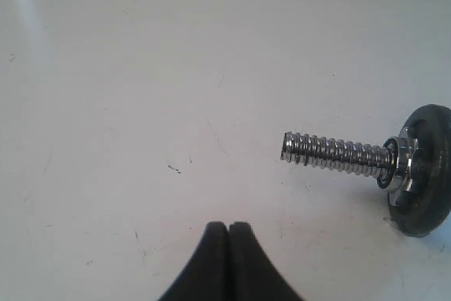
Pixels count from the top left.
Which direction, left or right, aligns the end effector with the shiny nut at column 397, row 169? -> I'd say right.
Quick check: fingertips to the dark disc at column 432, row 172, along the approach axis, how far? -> Approx. 10.2 cm.
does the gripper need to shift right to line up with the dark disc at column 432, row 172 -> Yes
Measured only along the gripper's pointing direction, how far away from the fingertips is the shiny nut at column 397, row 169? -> Looks like 11.8 cm.
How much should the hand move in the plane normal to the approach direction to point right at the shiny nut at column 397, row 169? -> Move the gripper 10.6 cm right and 2.5 cm down.
